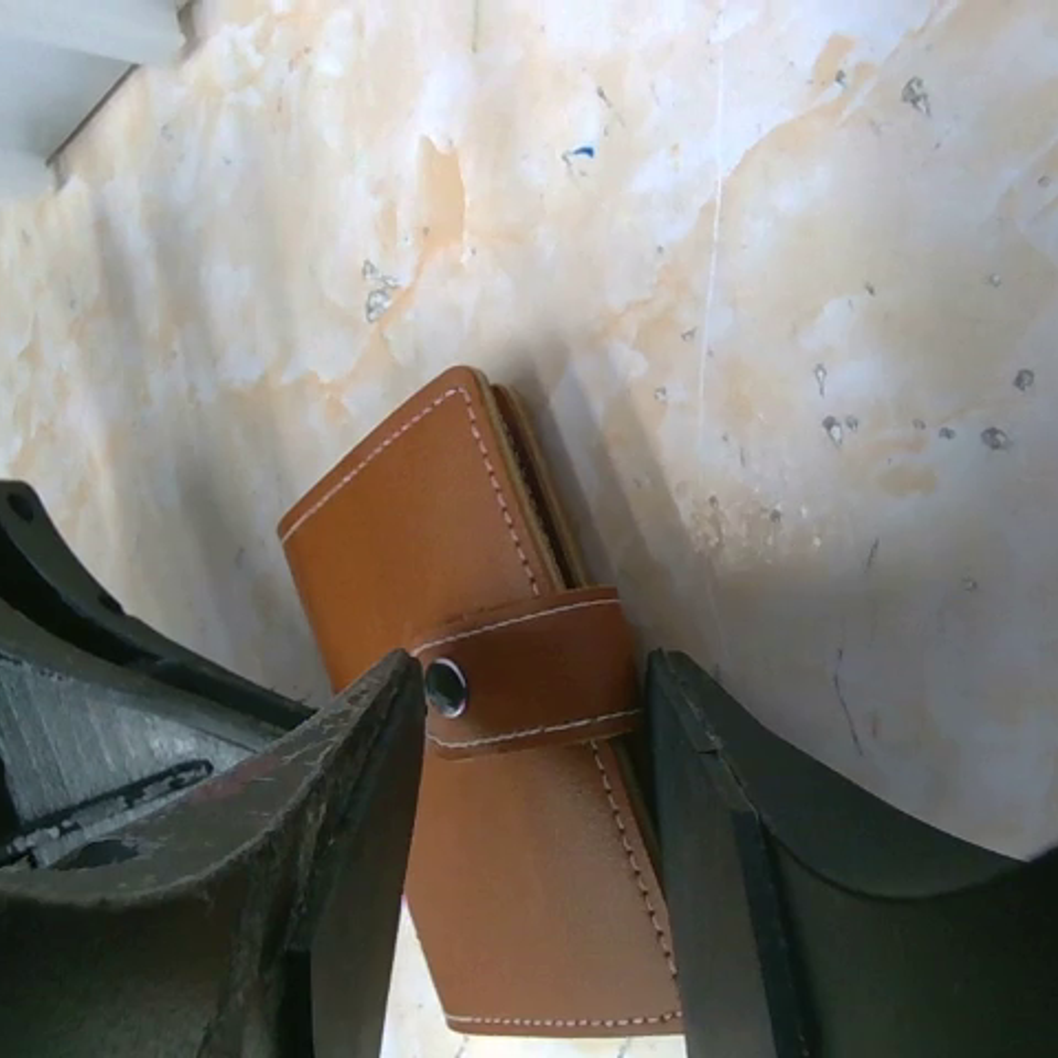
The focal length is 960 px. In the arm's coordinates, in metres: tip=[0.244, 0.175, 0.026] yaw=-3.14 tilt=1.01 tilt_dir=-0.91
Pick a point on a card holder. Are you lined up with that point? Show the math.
Card holder: pixel (424, 519)
Where the gripper would land if lowered straight down: (539, 666)
Error right in the image ≈ -0.028 m
Error up in the image ≈ 0.021 m
Image right, in the arm's axes = (cos(yaw), sin(yaw)) = (cos(-3.14), sin(-3.14)) = (-1.000, -0.002)
Image up, in the arm's axes = (-sin(yaw), cos(yaw)) = (0.002, -1.000)
Move = error right * image right + error up * image up = -0.028 * (-1.000, -0.002) + 0.021 * (0.002, -1.000) = (0.028, -0.021) m
New position = tip + move = (0.244, 0.175) + (0.028, -0.021) = (0.272, 0.154) m
Distance to move = sqrt(0.028^2 + (-0.021)^2) = 0.035 m
Lined up (within 0.02 m)? 0.035 >= 0.02, so no
